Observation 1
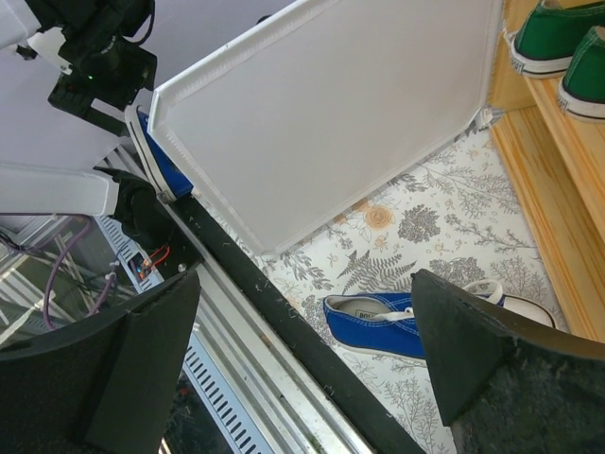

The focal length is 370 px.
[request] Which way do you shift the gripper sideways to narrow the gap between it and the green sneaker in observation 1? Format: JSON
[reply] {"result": "right"}
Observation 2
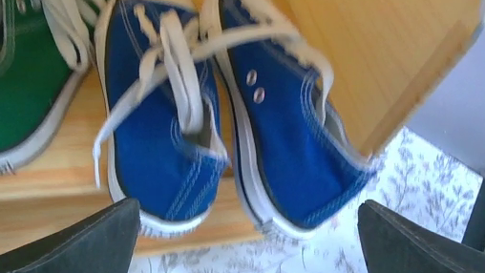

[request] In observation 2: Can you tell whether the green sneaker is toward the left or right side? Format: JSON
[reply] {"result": "left"}
